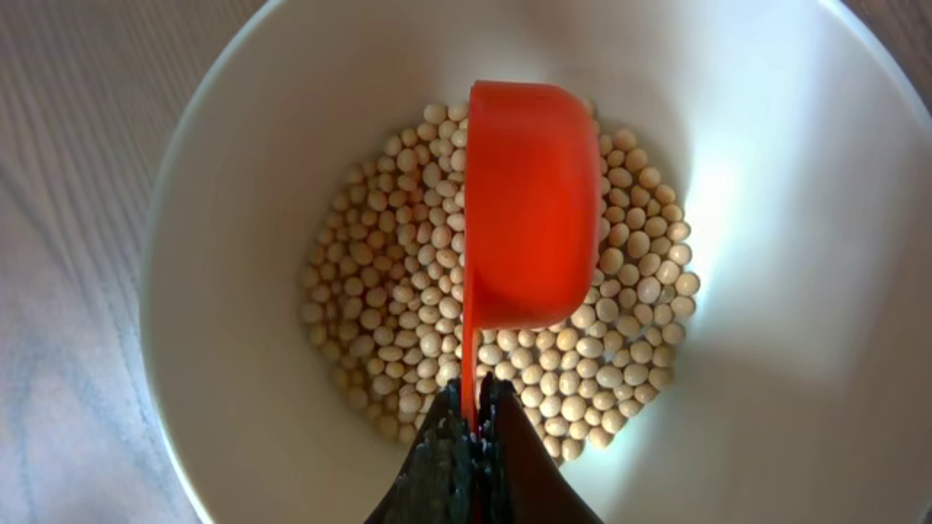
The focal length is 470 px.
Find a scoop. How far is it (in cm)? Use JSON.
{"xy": [532, 153], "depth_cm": 9.7}
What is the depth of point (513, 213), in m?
0.095
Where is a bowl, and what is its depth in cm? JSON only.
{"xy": [762, 93], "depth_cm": 13.3}
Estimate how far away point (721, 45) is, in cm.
12.8
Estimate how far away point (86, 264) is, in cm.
22.9
